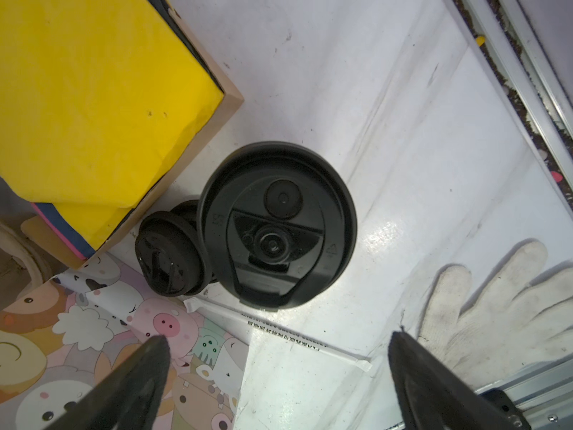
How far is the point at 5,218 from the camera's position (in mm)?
214

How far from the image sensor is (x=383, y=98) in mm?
209

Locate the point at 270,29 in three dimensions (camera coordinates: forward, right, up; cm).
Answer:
(19.5, -1.3, 14.4)

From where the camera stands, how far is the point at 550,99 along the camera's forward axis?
0.766 feet

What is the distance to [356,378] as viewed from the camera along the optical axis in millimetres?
310

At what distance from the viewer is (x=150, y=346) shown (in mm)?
84

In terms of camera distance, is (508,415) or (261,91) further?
(508,415)

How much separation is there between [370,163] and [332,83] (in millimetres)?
75

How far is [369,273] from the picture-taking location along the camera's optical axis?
0.862 feet

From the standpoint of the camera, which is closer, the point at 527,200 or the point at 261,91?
the point at 261,91

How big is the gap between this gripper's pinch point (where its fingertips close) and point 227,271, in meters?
0.04

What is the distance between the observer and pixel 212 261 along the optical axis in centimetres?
12.6

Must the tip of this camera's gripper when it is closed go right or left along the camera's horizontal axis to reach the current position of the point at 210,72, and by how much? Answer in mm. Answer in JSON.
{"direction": "left", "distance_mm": 49}

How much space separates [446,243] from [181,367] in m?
0.28

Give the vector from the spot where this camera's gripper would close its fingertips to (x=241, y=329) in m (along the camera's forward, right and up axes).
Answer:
(0.201, -0.050, -0.083)

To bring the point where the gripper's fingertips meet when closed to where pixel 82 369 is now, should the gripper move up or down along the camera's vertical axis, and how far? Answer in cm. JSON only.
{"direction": "down", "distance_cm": 6.0}

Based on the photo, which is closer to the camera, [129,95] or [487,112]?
[129,95]

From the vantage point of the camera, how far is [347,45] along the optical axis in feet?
0.65

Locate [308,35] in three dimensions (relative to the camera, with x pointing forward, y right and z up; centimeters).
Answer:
(19.6, 1.8, 13.9)

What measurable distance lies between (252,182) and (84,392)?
190 millimetres

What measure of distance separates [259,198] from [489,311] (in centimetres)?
28.6

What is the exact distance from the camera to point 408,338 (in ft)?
0.29

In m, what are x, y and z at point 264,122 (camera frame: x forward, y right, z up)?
(0.219, -0.021, 0.080)

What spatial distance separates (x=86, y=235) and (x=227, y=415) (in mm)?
206

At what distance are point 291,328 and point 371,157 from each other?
0.20 metres

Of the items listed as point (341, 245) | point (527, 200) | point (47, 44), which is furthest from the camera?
point (527, 200)

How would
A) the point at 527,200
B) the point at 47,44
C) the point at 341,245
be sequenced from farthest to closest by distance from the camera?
the point at 527,200 > the point at 47,44 > the point at 341,245
